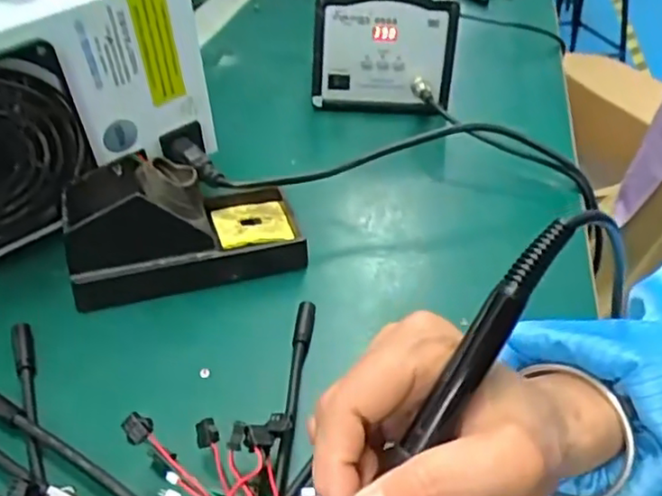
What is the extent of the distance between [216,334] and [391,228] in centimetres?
16.3

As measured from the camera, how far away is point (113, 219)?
378 millimetres

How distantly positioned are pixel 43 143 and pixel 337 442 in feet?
0.939

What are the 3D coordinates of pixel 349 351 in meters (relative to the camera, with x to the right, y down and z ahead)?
(0.011, 0.063, 0.389)

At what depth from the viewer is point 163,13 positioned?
1.325ft

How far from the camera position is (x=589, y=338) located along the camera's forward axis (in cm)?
26.6

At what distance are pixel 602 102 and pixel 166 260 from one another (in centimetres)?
223.9

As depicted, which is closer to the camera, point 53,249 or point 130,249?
point 130,249

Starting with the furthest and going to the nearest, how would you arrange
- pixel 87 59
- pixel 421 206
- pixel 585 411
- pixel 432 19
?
pixel 432 19 > pixel 421 206 > pixel 87 59 > pixel 585 411

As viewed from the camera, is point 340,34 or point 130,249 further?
point 340,34

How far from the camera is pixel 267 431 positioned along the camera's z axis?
0.303 meters

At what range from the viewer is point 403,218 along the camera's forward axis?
1.617 feet

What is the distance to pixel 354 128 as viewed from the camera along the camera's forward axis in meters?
0.634

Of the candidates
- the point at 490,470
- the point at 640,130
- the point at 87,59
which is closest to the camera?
the point at 490,470

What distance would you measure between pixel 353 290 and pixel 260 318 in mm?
66

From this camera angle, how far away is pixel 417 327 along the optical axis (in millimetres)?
226

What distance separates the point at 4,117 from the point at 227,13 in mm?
542

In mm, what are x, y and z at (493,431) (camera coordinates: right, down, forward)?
(53, 60, 207)

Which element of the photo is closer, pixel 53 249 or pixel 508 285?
pixel 508 285

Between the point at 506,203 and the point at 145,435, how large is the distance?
0.346m

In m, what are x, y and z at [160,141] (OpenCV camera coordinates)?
(-0.122, -0.077, 0.456)

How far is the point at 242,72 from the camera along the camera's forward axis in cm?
70.7

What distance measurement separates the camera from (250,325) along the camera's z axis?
1.301 ft
